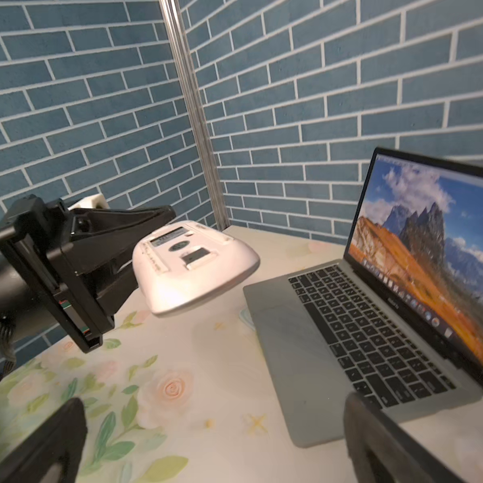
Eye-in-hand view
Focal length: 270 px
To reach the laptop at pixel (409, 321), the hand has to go right.
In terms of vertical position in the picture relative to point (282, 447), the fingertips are further up.
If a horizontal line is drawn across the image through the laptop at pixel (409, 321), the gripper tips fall below it.
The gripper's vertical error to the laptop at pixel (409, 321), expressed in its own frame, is 177 mm down.
